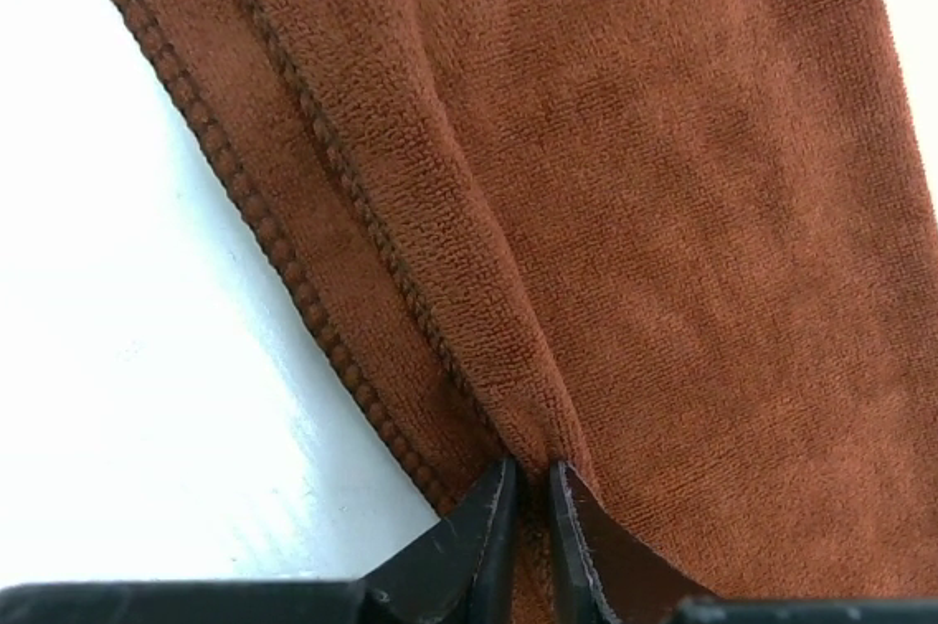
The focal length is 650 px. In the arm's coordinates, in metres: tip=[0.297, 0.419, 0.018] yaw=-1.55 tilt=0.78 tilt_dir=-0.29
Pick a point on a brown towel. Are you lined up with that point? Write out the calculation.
Brown towel: at (616, 231)
Spot straight below the gripper: (530, 476)
Gap right in the picture ≈ 0.019 m
Gap up in the picture ≈ 0.056 m
Picture right, in the arm's axes = (cos(yaw), sin(yaw)) = (cos(-1.55), sin(-1.55)) = (0.021, -1.000)
Picture up, in the arm's axes = (-sin(yaw), cos(yaw)) = (1.000, 0.021)
Move = gap right · picture right + gap up · picture up = 0.019 · (0.021, -1.000) + 0.056 · (1.000, 0.021) = (0.056, -0.018) m
Target = tip + move = (0.297, 0.419) + (0.056, -0.018) = (0.353, 0.401) m
Distance to move = √(0.056² + (-0.018)²) = 0.059 m
Lined up (within 0.02 m)? 0.059 ≥ 0.02, so no
